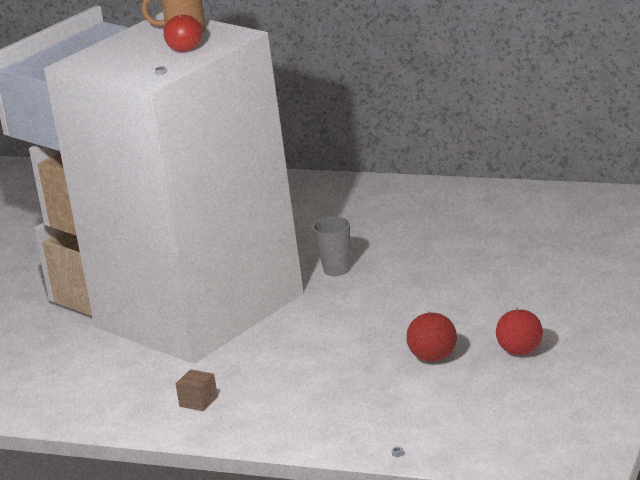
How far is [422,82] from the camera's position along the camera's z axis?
375.4 centimetres

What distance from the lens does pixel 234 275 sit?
331.6cm

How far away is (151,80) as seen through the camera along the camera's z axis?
10.221 feet

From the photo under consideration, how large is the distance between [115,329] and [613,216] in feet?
3.109

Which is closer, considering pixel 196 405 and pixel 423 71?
pixel 196 405

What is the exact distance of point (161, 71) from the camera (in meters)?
3.127

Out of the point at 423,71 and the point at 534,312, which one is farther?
the point at 423,71

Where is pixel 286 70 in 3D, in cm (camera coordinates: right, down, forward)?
(-6.7, -33.7, 384.4)

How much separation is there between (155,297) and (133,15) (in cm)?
83.5

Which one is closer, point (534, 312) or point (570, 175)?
point (534, 312)

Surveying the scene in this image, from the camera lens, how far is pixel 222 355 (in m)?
3.305

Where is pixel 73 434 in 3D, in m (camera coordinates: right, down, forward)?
(-0.400, 0.315, 3.133)

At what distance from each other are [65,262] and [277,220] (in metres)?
0.396

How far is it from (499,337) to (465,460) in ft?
0.993

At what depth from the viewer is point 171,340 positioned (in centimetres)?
330.6

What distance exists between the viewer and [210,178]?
10.551 feet

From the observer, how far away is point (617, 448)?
291.7cm
